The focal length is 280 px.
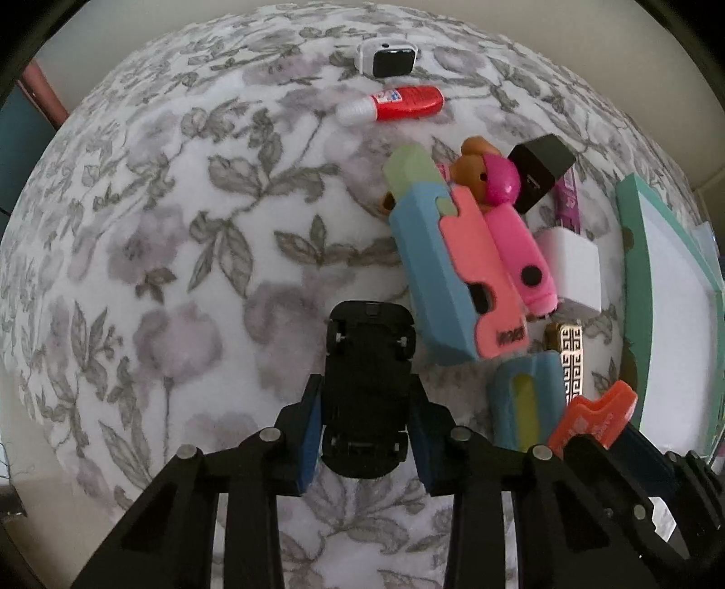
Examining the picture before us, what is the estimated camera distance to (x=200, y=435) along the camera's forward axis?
0.395 feet

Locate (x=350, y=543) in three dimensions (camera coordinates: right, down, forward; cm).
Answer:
(-0.6, 12.3, 11.0)

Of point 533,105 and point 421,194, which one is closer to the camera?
point 421,194

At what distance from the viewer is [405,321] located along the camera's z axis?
10.7 centimetres

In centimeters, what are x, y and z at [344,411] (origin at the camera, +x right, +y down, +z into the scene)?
(-0.6, 3.8, 10.1)

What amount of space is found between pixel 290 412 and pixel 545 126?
29.3 centimetres

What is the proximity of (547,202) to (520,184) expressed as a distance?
0.139 ft

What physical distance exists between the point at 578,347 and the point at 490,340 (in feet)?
0.289

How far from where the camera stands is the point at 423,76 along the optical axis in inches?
6.92

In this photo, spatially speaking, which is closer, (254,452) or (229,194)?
(254,452)

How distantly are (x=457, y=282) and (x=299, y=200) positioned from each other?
4.13 inches

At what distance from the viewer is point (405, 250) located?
93 millimetres

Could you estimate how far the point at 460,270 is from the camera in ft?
0.286

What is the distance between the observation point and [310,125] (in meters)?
0.159

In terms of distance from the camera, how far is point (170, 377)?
0.412 ft

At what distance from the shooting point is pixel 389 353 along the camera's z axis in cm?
10.4

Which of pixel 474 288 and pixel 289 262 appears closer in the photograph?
pixel 474 288
